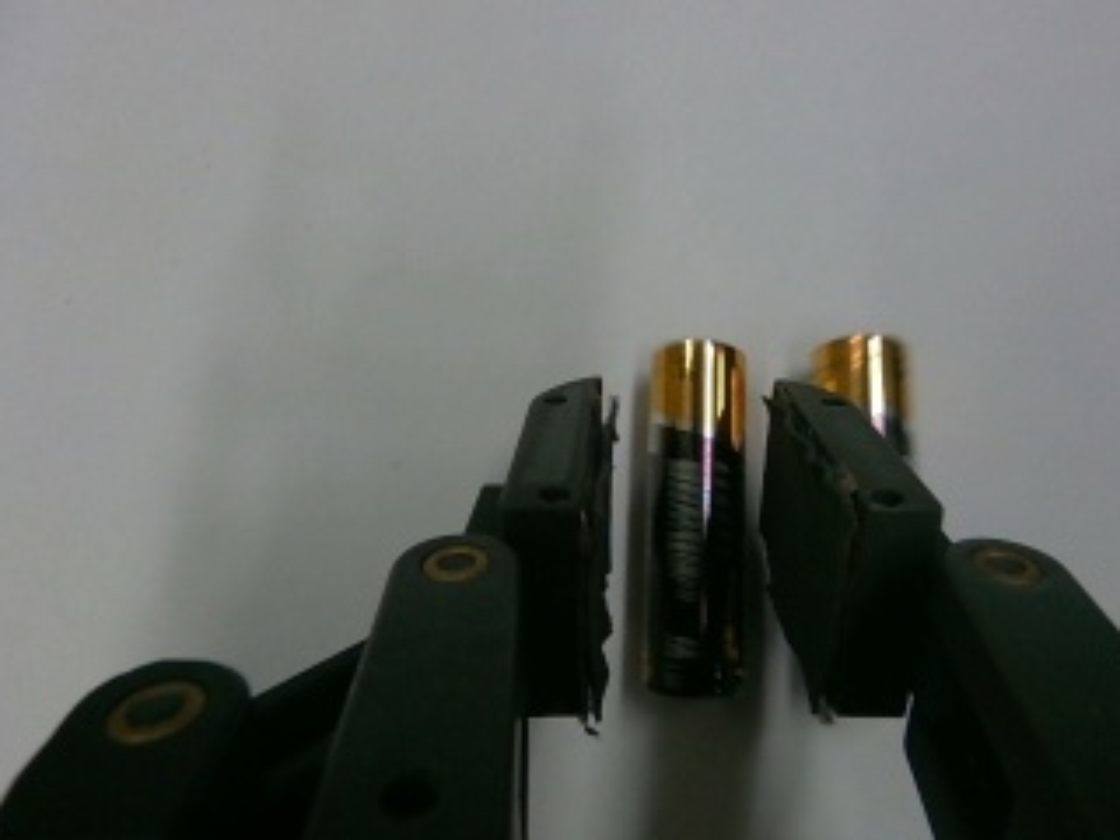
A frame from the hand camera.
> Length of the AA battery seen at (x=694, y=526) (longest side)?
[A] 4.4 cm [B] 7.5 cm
[A]
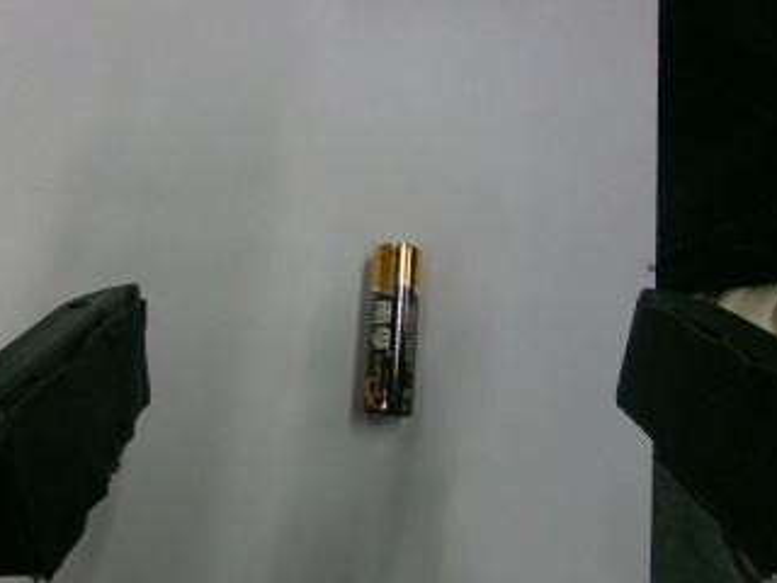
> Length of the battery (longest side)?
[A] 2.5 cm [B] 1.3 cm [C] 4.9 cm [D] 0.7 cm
[C]
